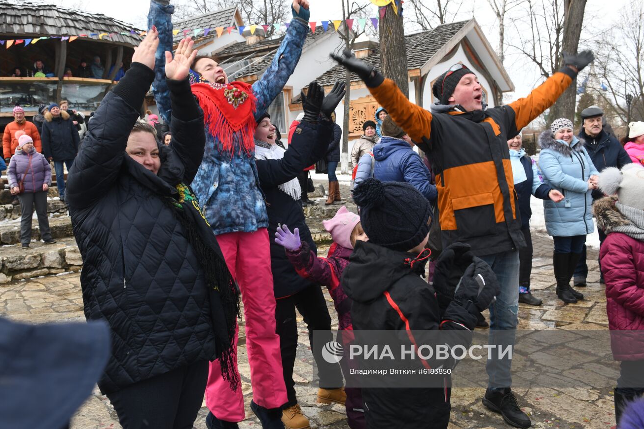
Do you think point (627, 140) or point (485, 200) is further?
point (627, 140)

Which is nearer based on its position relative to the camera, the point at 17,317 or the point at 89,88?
the point at 17,317

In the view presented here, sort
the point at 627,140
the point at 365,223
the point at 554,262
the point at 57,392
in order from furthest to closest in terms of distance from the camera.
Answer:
1. the point at 627,140
2. the point at 554,262
3. the point at 365,223
4. the point at 57,392

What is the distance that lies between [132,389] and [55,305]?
204 inches

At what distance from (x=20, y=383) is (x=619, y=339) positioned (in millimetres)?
3082

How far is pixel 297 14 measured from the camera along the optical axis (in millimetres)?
3296

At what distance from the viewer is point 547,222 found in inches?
237

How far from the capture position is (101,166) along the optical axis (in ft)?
6.59

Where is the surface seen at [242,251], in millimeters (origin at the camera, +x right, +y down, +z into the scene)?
(-445, 205, 3049)

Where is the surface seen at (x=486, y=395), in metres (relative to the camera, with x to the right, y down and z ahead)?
(1.05, 1.15, 3.50)

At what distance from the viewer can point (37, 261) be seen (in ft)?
26.9

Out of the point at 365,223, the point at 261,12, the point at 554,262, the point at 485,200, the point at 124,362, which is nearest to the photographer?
the point at 124,362

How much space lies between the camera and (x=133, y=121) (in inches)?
82.4

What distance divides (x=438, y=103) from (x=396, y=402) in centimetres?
200

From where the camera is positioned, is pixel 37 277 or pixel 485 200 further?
pixel 37 277

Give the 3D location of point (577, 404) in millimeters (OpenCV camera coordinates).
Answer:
(1665, 1235, 3605)

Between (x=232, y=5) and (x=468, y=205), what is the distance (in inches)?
1777

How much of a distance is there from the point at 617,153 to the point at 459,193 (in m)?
4.19

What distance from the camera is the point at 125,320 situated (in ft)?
6.74

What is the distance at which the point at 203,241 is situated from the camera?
7.33 ft

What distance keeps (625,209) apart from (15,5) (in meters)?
19.0

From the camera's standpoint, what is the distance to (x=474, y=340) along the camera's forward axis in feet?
15.9

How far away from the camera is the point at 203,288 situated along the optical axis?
219 cm
